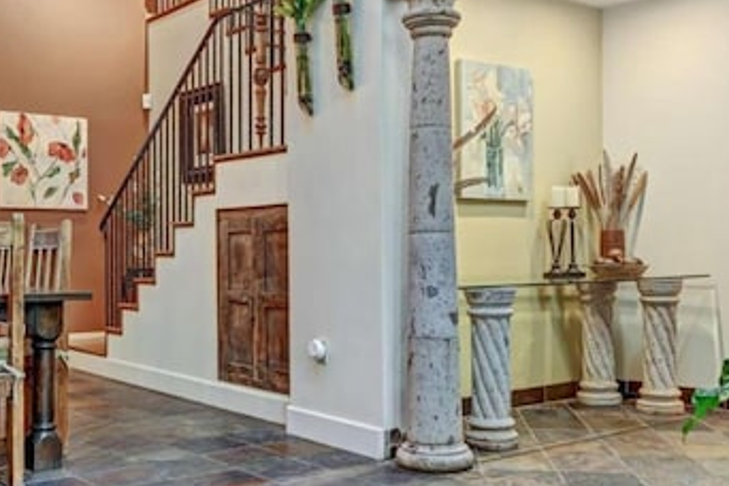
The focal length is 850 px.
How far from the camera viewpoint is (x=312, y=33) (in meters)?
4.63

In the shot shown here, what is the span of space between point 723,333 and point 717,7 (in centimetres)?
208

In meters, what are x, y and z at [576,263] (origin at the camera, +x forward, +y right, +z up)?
(5.93, 1.40, -0.14)

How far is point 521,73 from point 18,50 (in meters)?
4.74

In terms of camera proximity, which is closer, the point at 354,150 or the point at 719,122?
the point at 354,150

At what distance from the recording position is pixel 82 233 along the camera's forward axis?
8.14 m

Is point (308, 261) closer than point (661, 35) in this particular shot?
Yes

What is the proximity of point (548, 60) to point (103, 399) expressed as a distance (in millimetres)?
3827

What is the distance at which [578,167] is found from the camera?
6.17 meters

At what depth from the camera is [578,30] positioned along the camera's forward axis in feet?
20.3

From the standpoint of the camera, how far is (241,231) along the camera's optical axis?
17.7ft

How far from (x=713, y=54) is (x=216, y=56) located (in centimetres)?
338

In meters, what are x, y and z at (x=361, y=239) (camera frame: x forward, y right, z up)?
(4.37, -0.02, 0.02)

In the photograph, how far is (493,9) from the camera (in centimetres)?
558

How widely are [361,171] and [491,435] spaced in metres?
1.52

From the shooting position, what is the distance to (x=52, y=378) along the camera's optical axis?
396cm

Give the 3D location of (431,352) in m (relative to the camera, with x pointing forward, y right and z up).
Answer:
(4.09, 0.31, -0.52)

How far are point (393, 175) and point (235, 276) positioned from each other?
162cm

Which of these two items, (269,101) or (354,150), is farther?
(269,101)

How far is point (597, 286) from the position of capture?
5836mm

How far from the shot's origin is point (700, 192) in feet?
19.3
